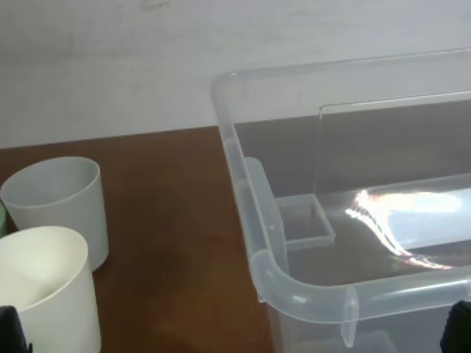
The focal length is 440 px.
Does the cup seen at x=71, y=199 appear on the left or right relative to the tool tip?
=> Relative to the gripper, the cup seen at x=71, y=199 is on the left.
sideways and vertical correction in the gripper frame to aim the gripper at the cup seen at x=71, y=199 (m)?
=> The sideways and vertical offset from the gripper's axis to the cup seen at x=71, y=199 is 0.125 metres left and 0.089 metres down.
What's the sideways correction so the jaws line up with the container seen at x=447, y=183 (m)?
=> Taken left-right from the claw, the container seen at x=447, y=183 is located 0.211 metres right.
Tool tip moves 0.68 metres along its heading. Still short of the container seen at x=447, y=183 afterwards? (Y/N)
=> N
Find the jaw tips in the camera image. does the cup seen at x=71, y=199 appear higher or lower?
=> The cup seen at x=71, y=199 is higher in the camera image.
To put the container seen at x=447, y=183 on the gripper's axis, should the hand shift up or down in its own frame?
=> For pointing at the container seen at x=447, y=183, the required vertical shift in the tool frame is down.
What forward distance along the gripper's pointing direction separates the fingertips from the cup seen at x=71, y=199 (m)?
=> Only counting the approach direction, the cup seen at x=71, y=199 is forward of the fingertip plane by 0.212 metres.
